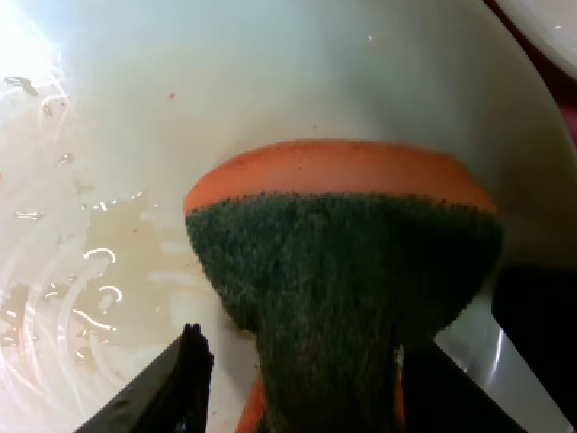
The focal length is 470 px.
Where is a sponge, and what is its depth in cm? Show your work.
Location: (345, 231)
Opposite edges: (220, 295), (473, 295)
Size in the image = 473 − 220 = 253 px
True size ≈ 4.1 cm
Distance = focal length × true size ÷ size in the image = 470 × 4.1 ÷ 253 = 7.6 cm
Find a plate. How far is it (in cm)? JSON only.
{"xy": [106, 58], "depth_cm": 9.2}
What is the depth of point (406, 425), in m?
0.074
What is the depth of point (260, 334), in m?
0.074
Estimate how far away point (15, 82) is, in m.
0.091
